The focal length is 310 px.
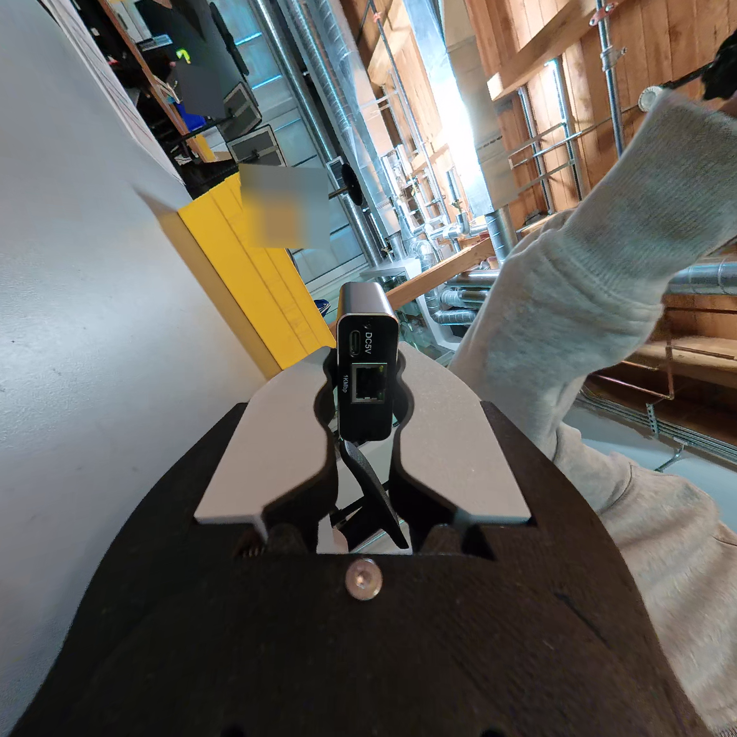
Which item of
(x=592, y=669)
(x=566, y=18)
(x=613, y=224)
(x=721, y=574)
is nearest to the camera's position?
(x=592, y=669)

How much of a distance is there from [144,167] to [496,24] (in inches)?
148.42

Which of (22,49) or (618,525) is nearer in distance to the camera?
(22,49)

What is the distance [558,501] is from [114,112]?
23.30 inches

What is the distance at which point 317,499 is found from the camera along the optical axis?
7.1 centimetres

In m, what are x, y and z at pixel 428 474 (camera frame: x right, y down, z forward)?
(0.014, 0.024, 0.071)

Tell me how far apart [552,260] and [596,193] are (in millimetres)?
40

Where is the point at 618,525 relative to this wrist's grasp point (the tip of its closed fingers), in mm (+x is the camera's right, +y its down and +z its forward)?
(261, 173, 177)

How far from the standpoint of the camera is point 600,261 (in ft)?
0.533

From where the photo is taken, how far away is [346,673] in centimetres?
4.1

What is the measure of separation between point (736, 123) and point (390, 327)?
167 mm

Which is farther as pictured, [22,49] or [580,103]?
[580,103]

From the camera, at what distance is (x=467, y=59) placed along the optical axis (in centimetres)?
225.0

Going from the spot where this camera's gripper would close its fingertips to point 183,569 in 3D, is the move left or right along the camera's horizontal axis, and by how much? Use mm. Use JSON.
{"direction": "left", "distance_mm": 31}

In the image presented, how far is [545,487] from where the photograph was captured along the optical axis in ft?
0.225

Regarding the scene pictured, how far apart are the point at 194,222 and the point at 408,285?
2.868 metres

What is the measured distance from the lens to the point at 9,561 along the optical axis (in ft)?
0.212

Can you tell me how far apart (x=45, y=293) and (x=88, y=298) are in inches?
0.94

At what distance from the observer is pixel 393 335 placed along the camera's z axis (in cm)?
10.9

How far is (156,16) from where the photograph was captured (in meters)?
4.310

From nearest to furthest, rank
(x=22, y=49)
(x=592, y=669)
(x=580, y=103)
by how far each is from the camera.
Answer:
(x=592, y=669)
(x=22, y=49)
(x=580, y=103)

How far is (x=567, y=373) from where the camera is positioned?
22.4 centimetres

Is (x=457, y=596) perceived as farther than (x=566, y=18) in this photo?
No

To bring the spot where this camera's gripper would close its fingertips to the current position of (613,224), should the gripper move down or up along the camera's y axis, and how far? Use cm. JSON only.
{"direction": "up", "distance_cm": 6.2}

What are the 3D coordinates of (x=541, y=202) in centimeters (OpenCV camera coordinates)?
(176.5, -169.8, 315.6)

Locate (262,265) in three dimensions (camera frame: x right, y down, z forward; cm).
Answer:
(-15.5, -15.1, 45.3)

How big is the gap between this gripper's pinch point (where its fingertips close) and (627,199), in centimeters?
14.3
